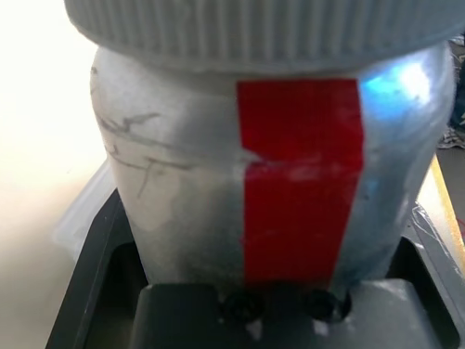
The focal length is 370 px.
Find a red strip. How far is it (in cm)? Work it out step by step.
Location: (301, 125)
Opposite edges: (245, 183), (357, 180)
Span in the image = sqrt((357 - 245)^2 + (183 - 180)^2) = 112 px
True span: about 1.7 cm
Depth = focal length * true span / span in the image = 370 * 1.7 / 112 = 5.6 cm
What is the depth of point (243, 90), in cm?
5.1
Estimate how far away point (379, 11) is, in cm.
4.6
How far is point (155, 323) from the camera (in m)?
0.058
